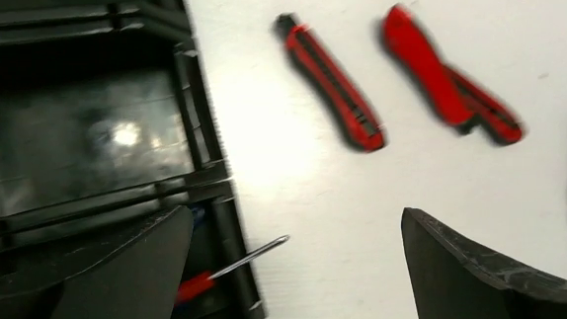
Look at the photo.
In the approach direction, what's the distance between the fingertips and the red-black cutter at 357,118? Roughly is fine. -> 0.20m.
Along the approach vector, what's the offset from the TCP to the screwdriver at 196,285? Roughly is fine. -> 0.04m.
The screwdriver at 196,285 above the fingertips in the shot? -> No.
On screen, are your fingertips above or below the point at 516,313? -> Above.
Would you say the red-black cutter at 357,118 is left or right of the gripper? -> Right.
